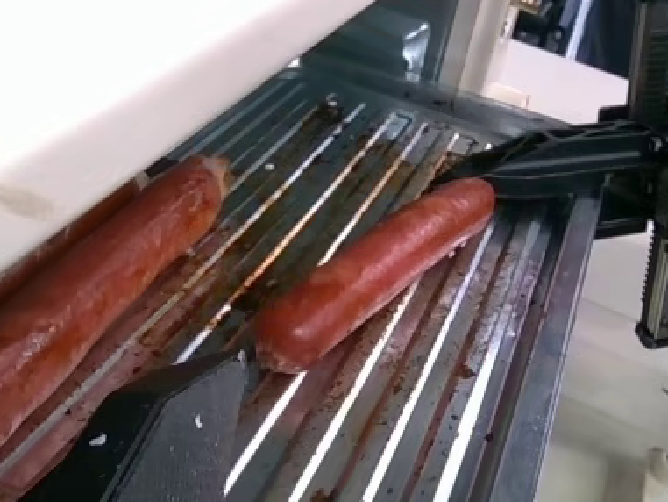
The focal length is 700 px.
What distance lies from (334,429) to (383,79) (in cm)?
17.6

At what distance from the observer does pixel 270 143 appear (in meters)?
0.250

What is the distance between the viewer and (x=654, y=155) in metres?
0.207

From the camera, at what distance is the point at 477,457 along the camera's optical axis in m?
0.146

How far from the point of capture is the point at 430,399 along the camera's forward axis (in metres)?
0.162

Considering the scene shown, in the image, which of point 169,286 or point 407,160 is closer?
point 169,286

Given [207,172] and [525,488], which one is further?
[207,172]

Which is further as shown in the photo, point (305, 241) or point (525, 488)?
point (305, 241)

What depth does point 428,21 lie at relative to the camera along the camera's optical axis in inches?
10.97

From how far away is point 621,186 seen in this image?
0.226m

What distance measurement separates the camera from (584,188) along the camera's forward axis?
21.0 centimetres

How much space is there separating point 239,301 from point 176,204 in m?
0.030

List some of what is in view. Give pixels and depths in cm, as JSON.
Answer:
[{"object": "silver sausage tray", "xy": [432, 483], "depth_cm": 14.2}]

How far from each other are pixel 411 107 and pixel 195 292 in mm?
134

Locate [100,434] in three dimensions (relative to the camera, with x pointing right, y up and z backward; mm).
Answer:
(-24, -19, -73)

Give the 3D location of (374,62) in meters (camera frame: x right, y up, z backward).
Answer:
(0.018, 0.078, -0.295)

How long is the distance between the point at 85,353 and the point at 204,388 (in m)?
0.081

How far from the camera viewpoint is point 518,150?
0.710 ft
